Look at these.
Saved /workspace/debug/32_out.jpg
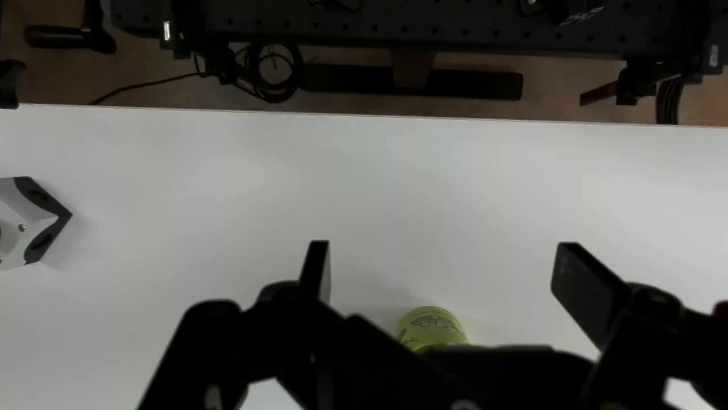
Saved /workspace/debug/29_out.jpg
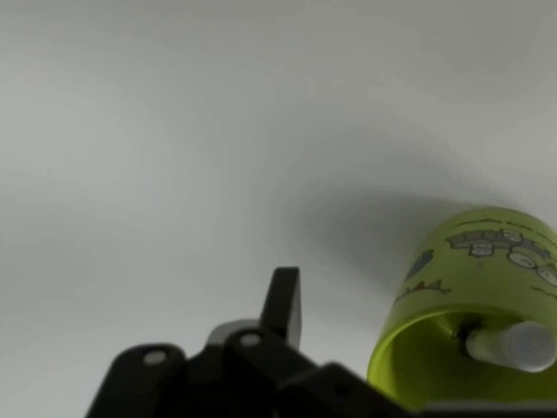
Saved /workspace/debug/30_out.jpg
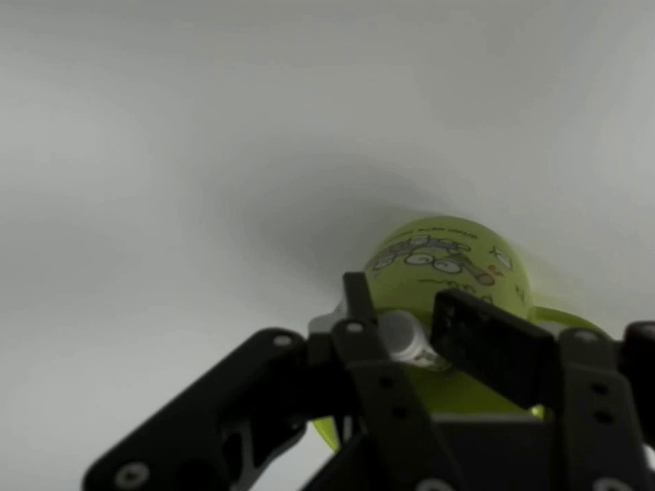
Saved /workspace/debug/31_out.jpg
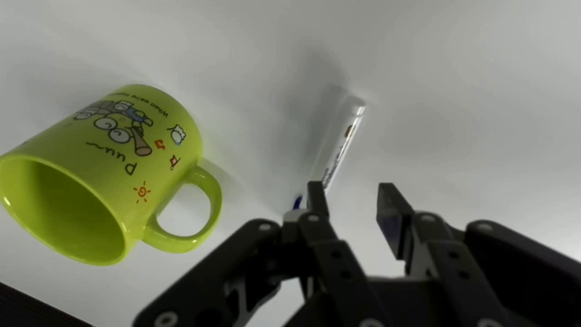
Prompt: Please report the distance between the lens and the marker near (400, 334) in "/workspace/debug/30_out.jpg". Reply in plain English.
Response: Its depth is about 6.3 inches.

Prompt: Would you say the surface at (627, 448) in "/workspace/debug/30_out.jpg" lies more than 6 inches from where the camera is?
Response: No.

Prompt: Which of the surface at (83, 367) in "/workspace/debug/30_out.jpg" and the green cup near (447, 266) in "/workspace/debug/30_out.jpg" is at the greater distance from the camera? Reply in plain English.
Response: My answer is the surface at (83, 367) in "/workspace/debug/30_out.jpg".

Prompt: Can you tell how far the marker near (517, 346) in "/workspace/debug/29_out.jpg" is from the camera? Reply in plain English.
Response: About 6.4 inches.

